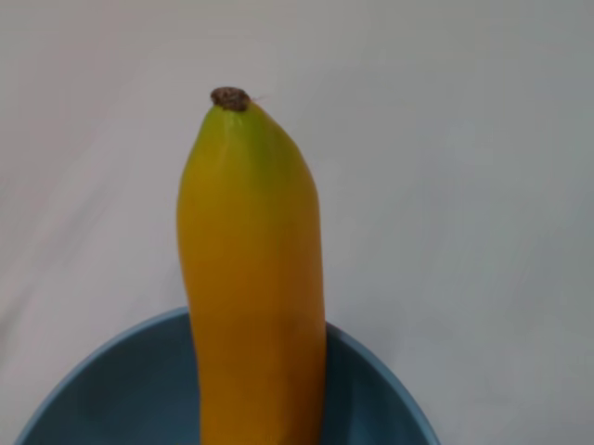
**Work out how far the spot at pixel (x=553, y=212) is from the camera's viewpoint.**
The depth is 0.277 m.

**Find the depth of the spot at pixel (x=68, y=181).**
The camera is 0.367 m from the spot at pixel (x=68, y=181).

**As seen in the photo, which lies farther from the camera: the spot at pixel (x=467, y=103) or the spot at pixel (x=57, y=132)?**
The more distant is the spot at pixel (x=57, y=132).

